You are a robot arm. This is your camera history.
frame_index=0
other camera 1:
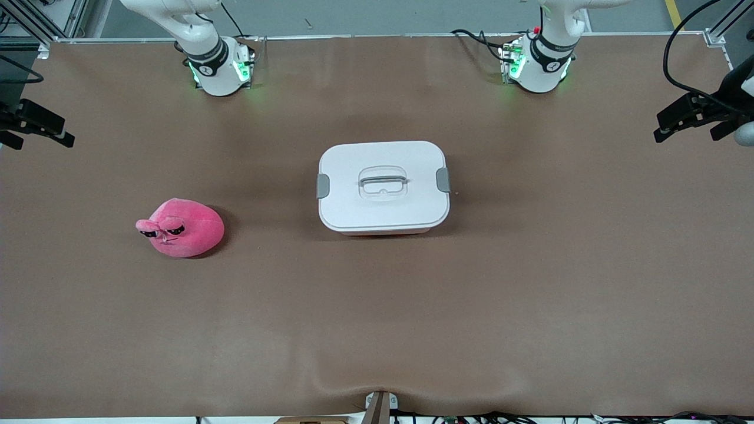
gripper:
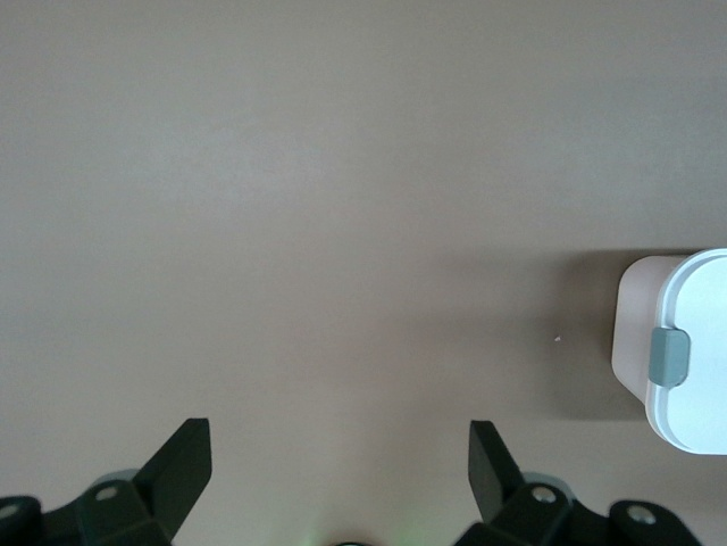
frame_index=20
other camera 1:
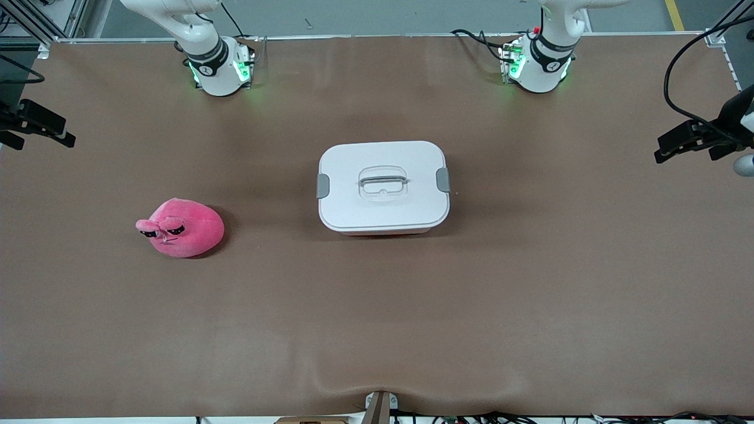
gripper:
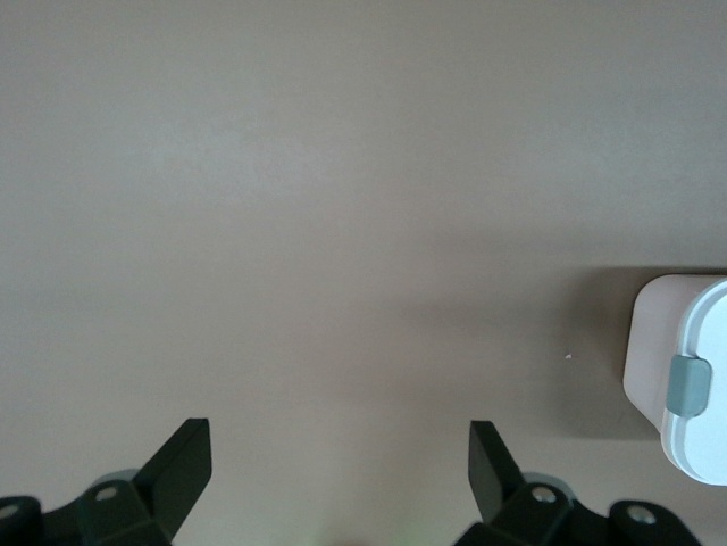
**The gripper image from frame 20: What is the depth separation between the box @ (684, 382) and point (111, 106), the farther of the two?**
10.8 cm.

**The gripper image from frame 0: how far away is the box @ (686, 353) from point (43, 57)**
88.3 cm or so.

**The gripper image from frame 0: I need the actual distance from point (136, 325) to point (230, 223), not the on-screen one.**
About 21.1 cm apart.

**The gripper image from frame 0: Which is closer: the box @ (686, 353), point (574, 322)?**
The box @ (686, 353), by the look of it.

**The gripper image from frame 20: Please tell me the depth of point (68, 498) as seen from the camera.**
Point (68, 498) sits about 68.0 cm away.

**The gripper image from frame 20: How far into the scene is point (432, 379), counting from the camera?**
63.3 cm, roughly.

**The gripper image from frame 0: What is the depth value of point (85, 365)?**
66.2 cm or so.

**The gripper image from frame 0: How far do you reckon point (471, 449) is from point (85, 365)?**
Close to 69.4 cm.

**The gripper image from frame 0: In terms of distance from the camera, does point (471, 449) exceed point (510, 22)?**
No.

